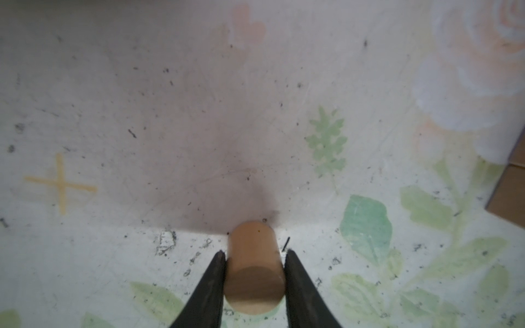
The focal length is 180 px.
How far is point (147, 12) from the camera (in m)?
0.078
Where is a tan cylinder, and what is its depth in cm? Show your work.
Location: (254, 284)
Edge pixels: (227, 265), (283, 270)
Apparent span = √((283 − 227)² + (270 − 265)²) = 56 px
True span ≈ 2.6 cm
Depth = focal length × true span ÷ apparent span = 180 × 2.6 ÷ 56 = 8.4 cm
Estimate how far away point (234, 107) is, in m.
0.091
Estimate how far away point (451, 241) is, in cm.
12.3
